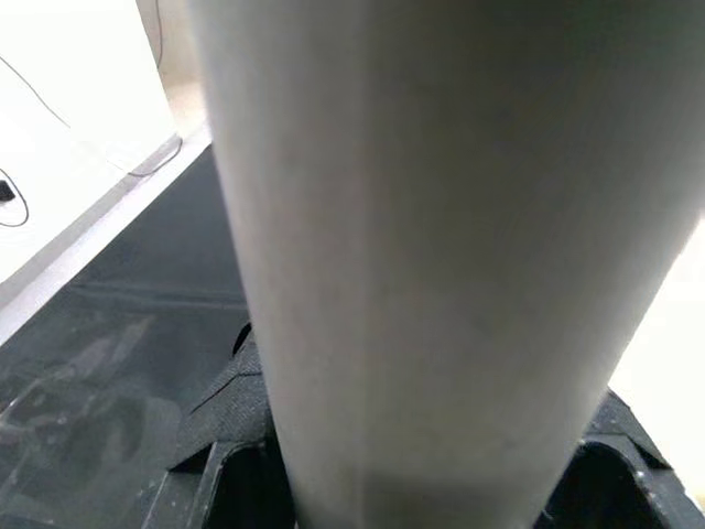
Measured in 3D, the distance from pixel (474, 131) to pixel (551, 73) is 0.3 inches.
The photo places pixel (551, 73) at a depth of 1.3 inches.
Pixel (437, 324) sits 1.7 inches from the camera.
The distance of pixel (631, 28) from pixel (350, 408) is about 1.8 inches.
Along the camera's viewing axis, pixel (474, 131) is 1.4 inches out.
